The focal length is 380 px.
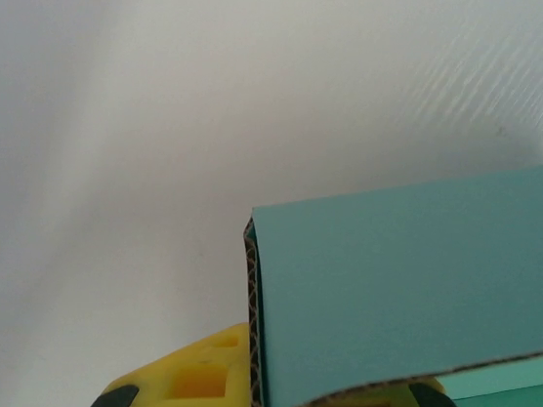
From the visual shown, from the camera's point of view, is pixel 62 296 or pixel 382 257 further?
pixel 62 296

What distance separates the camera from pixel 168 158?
16.2 centimetres

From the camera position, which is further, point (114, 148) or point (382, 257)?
point (114, 148)

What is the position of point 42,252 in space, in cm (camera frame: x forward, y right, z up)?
(17.4, -10.6, -2.3)

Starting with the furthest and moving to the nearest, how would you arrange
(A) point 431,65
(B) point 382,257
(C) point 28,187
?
(C) point 28,187, (A) point 431,65, (B) point 382,257

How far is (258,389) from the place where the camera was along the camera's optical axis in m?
0.062

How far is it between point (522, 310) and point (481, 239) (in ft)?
0.060

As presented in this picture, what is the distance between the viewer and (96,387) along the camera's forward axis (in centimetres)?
18.0

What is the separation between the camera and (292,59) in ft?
0.499

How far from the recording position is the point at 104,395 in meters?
0.061

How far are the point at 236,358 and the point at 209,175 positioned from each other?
10.0 cm

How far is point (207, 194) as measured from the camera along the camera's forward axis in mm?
162

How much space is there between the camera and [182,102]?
15.8 centimetres

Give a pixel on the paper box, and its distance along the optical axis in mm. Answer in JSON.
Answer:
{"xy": [411, 279], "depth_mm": 71}

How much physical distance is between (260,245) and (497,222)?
50 mm

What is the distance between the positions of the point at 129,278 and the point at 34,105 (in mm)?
87

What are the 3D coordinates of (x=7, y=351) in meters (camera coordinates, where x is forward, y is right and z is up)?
(0.182, -0.129, -0.073)

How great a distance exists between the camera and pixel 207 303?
169 mm
